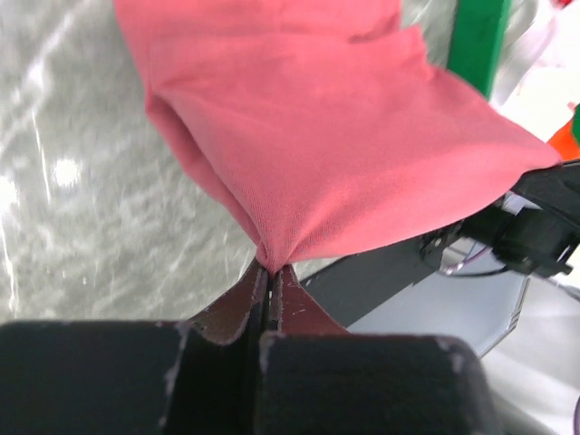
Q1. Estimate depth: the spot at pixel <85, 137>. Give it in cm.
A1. 23.8cm

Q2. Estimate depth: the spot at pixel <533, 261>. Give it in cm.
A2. 44.1cm

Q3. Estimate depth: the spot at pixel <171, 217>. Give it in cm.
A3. 29.5cm

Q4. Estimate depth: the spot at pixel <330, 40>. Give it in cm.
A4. 28.4cm

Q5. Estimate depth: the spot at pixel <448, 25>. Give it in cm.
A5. 38.0cm

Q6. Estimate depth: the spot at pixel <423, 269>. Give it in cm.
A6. 54.9cm

